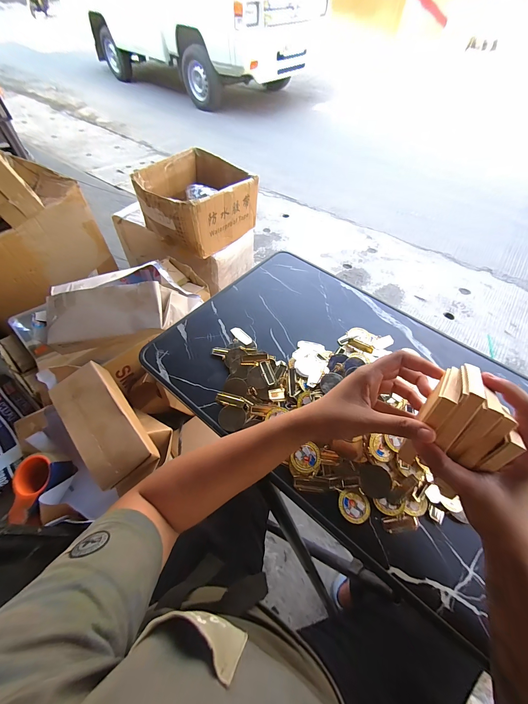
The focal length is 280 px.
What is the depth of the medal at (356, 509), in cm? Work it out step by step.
Edge pixels: (354, 491), (354, 524)
Real span ≈ 4.0 cm
Apparent span = 524 - 491 = 33 px
Depth = focal length · real span / apparent span = 280 · 4.0 / 33 = 33.9 cm
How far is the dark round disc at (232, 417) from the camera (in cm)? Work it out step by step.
Edge pixels: (217, 419), (246, 419)
Real span ≈ 4.0 cm
Apparent span = 246 - 217 = 29 px
Depth = focal length · real span / apparent span = 280 · 4.0 / 29 = 38.6 cm
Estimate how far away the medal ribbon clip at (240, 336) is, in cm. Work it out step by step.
Edge pixels: (232, 328), (251, 344)
Real span ≈ 4.3 cm
Apparent span = √((251 - 232)² + (344 - 328)²) = 25 px
Depth = focal length · real span / apparent span = 280 · 4.3 / 25 = 48.2 cm
